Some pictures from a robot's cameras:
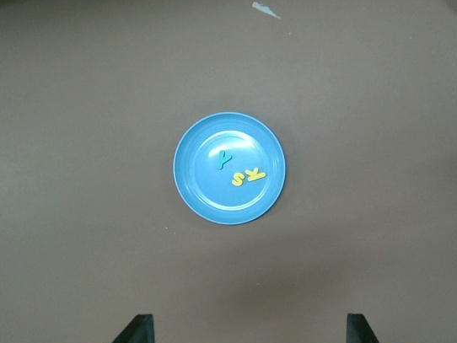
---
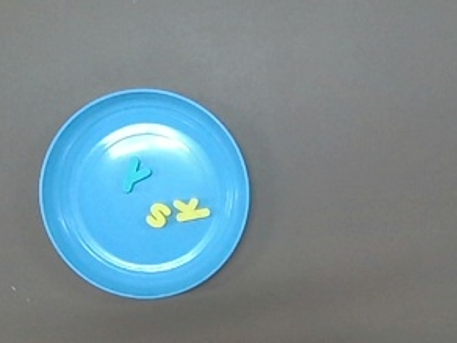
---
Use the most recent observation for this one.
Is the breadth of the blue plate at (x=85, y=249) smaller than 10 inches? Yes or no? Yes
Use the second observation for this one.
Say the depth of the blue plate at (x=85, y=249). I'd say 23.1 inches.
